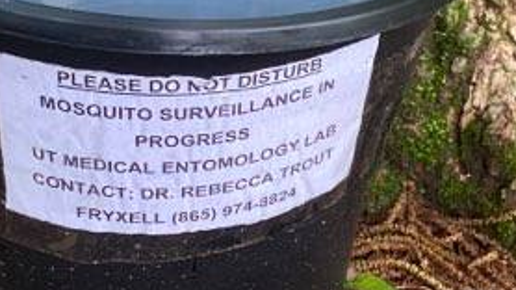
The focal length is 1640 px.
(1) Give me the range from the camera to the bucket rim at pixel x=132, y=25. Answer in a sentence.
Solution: I'd estimate 68.6 centimetres.
